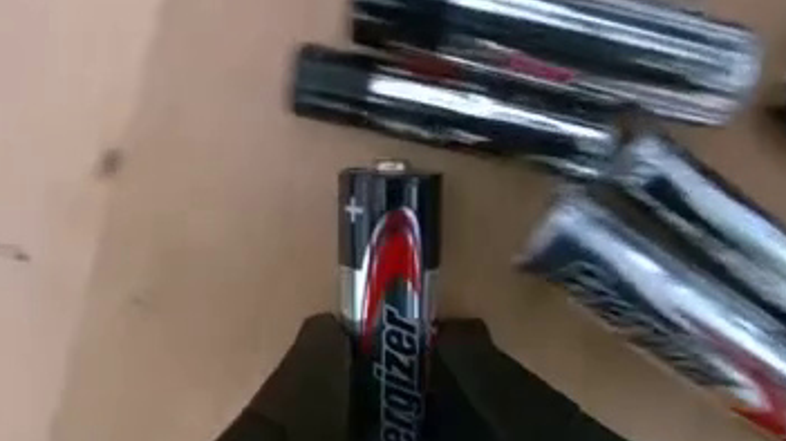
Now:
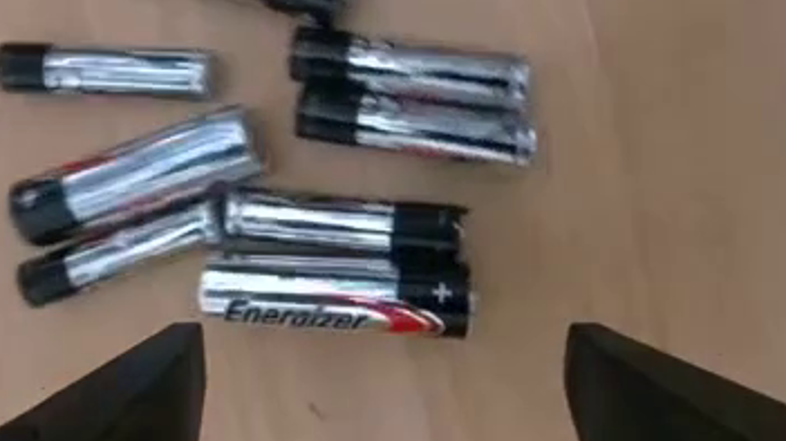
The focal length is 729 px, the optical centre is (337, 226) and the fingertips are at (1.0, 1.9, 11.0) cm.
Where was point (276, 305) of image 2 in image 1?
[633, 306]
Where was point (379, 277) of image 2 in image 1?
[777, 348]
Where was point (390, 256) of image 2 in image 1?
out of view
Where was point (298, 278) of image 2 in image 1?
[685, 289]
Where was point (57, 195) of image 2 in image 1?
out of view
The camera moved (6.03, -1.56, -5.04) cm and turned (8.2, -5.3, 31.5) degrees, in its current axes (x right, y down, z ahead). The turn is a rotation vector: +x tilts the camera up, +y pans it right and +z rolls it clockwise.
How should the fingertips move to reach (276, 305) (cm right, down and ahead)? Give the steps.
In image 1: (633, 306)
Lens distortion: small
Without the rotation = (633, 306) rotated by (-8.2, 5.3, -31.5) degrees = (742, 218)
Shift in x = 742 − 276 = 466 px
Pixels from centre = 742 − 337 = 405 px
Depth = (focal length × move right − pixels from centre × move ahead) ÷ shift = (729 × 6.03 − 405 × (-5.04)) ÷ 466 = (4395.87 − (-2041.2)) ÷ 466 = 6437.07 ÷ 466 = 13.8 cm
Right of the camera = (x − centre x) × depth ÷ focal length = (276 − 337) × 13.8 ÷ 729 = -1.2 cm
Down from the camera = (y − centre y) × depth ÷ focal length = (305 − 226) × 13.8 ÷ 729 = 1.5 cm
From the fingertips = (right, down, depth) − fingertips = (-1.2, 1.5, 13.8) − (1.0, 1.9, 11.0) = (-2.2, -0.4, 2.8) cm
Between the fingers? no
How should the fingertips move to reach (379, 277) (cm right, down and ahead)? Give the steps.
In image 1: (777, 348)
Lens distortion: small
Without the rotation = (777, 348) rotated by (-8.2, 5.3, -31.5) degrees = (905, 174)
Shift in x = 905 − 379 = 526 px
Pixels from centre = 905 − 337 = 568 px
Depth = (focal length × move right − pixels from centre × move ahead) ÷ shift = (729 × 6.03 − 568 × (-5.04)) ÷ 526 = (4395.87 − (-2862.72)) ÷ 526 = 7258.59 ÷ 526 = 13.8 cm
Right of the camera = (x − centre x) × depth ÷ focal length = (379 − 337) × 13.8 ÷ 729 = 0.8 cm
Down from the camera = (y − centre y) × depth ÷ focal length = (277 − 226) × 13.8 ÷ 729 = 1.0 cm
From the fingertips = (right, down, depth) − fingertips = (0.8, 1.0, 13.8) − (1.0, 1.9, 11.0) = (-0.2, -0.9, 2.8) cm
Between the fingers? no
